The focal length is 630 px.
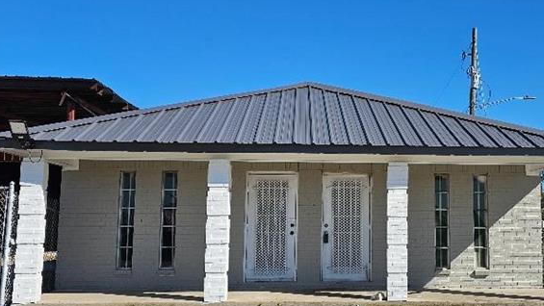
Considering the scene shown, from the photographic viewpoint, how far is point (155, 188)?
486 inches

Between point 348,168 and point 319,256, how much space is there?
179cm

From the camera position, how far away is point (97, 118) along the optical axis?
11.6 metres

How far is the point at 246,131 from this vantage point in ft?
35.2

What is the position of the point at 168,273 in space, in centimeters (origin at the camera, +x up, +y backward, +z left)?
(-227, -1215, 190)

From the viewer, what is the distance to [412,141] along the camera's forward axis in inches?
397

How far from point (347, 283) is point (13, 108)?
9681 millimetres

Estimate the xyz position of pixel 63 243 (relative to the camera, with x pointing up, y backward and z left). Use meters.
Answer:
(-1.70, -12.38, 3.85)

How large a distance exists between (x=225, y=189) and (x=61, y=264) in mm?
3902

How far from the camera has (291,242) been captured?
12166mm

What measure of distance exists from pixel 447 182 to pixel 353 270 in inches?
99.7

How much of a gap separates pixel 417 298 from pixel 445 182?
8.50 feet

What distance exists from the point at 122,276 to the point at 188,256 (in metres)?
1.25

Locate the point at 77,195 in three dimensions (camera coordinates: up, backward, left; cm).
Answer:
(-81, -1243, 361)

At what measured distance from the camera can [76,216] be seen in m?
12.4

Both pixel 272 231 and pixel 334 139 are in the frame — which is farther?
pixel 272 231

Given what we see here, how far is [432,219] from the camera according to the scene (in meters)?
11.9

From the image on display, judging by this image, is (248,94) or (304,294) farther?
(248,94)

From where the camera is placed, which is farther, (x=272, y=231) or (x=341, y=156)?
(x=272, y=231)

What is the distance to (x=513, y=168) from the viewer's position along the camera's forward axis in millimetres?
11911

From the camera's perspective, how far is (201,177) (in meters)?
12.3
